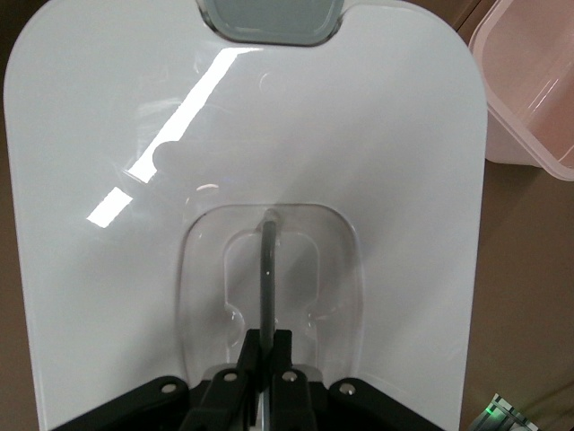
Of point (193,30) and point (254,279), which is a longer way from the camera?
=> Point (254,279).
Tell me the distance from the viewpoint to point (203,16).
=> Around 6.1 inches.
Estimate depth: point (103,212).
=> Around 6.4 inches.
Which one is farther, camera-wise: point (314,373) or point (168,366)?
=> Point (168,366).
